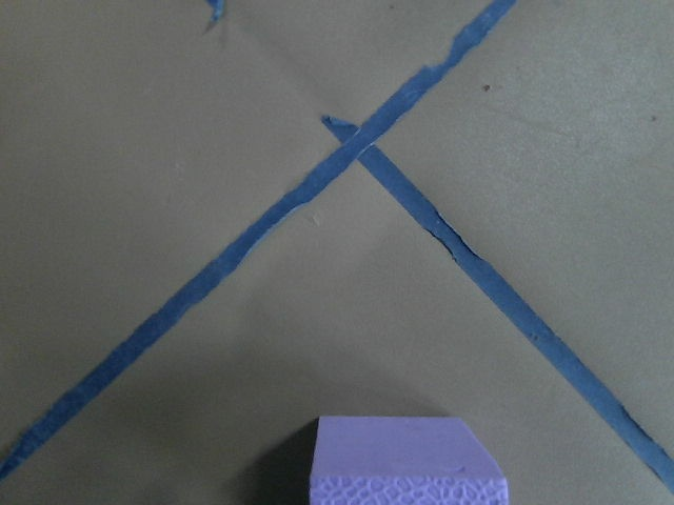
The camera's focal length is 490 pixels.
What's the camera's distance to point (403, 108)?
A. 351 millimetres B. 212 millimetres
B
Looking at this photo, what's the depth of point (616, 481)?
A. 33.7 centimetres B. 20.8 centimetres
B
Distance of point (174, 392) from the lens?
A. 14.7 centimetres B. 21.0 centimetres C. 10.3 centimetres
B
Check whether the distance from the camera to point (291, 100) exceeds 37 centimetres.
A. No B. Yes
A
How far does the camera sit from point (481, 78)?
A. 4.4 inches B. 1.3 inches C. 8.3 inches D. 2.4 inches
C
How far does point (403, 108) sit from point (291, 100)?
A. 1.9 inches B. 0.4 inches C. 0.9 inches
A
